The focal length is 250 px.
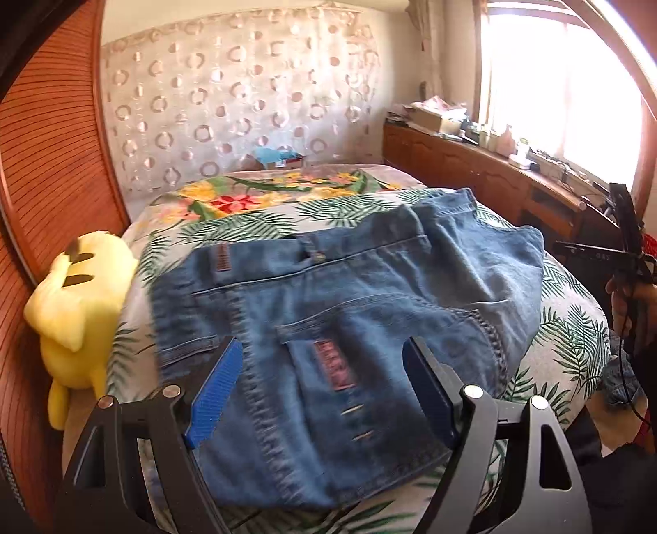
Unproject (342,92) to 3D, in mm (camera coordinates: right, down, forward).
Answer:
(166, -1481, 1661)

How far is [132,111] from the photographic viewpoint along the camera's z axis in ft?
3.932

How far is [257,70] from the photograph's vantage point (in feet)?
4.560

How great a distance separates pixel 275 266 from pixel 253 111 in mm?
1900

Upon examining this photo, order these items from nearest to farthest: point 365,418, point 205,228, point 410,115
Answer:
point 365,418, point 205,228, point 410,115

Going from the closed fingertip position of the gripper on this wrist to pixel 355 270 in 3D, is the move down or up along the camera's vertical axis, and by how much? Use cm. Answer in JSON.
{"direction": "up", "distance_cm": 4.0}

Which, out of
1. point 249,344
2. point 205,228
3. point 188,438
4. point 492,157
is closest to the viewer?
point 188,438

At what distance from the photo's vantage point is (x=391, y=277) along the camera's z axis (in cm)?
24.6

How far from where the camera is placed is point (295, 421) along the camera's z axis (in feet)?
0.438

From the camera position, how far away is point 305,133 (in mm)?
1818

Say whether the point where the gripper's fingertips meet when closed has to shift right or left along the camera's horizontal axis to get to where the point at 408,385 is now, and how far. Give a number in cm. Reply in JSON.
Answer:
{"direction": "right", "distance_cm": 5.8}

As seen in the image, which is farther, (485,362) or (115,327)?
(115,327)

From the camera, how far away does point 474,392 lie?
2.59 inches

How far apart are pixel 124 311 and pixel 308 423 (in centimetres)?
25.1

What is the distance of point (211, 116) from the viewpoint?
1.490 metres

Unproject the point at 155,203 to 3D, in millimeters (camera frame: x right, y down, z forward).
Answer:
(-822, -356, 1022)

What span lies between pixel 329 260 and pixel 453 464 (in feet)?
0.718

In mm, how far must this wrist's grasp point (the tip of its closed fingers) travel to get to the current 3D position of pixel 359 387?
52

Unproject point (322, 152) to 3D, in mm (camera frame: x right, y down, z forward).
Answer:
(3, -1028, 1944)

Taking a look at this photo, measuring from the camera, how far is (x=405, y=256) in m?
0.264

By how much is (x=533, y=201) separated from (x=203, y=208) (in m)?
1.594

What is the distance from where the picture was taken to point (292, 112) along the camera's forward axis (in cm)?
169.2

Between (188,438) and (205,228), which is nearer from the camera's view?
(188,438)

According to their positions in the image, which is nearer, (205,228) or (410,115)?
(205,228)

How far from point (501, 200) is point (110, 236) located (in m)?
1.721

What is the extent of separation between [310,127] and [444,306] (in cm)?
200.6

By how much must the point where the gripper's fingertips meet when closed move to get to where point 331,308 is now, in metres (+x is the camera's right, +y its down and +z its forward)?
(0.008, -0.007, 0.085)
